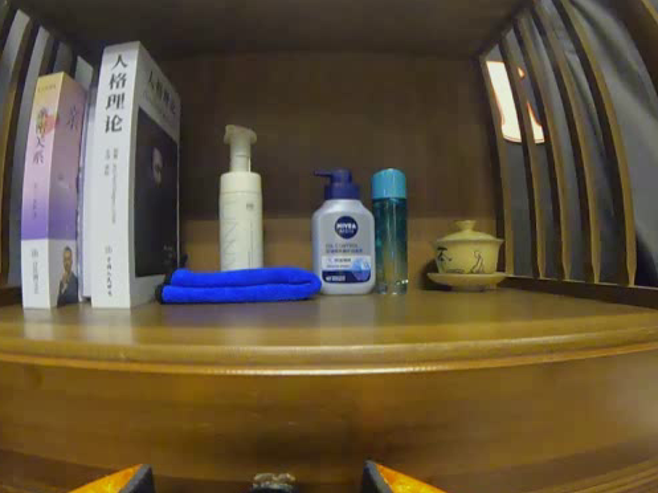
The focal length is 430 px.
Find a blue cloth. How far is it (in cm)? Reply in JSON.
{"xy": [260, 285], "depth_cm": 36.9}
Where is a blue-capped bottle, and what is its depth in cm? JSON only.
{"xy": [389, 179], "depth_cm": 41.0}
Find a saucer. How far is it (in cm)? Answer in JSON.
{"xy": [465, 281], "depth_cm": 41.8}
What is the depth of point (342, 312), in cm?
29.3
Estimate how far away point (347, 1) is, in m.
0.369
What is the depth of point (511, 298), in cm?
33.5
